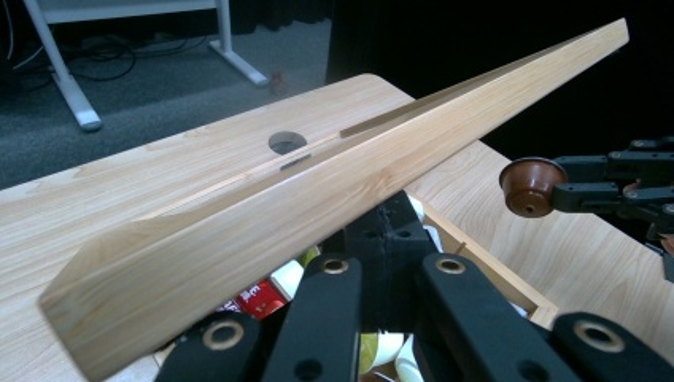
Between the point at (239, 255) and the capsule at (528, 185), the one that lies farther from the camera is the capsule at (528, 185).
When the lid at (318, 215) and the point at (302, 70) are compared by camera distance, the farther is the point at (302, 70).
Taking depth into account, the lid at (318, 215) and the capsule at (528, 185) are 25.5cm apart.
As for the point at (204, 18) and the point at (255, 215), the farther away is the point at (204, 18).
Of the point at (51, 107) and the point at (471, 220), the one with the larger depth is the point at (51, 107).
